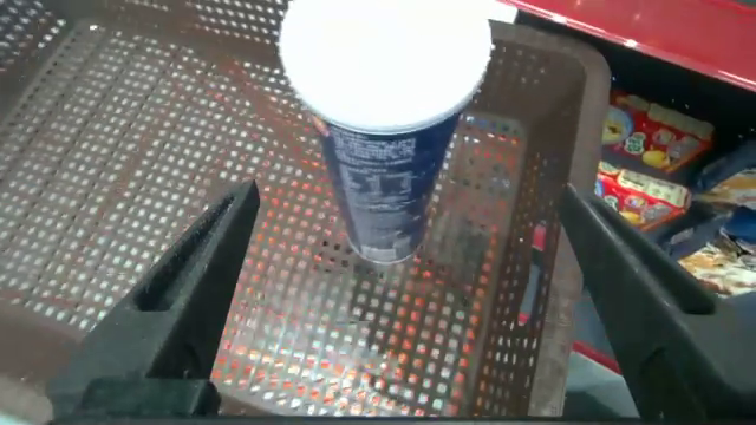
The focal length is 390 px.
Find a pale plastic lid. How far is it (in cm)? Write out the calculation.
Position in the image: (384, 58)
Endpoints: (284, 66), (486, 66)
Size in pixels = 486 - 284 = 202 px
Actual size ~ 6.7 cm
Depth = focal length * actual size / size in pixels = 390 * 6.7 / 202 = 12.9 cm
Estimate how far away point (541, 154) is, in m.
0.319
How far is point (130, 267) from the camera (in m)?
0.322
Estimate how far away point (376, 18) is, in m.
0.134
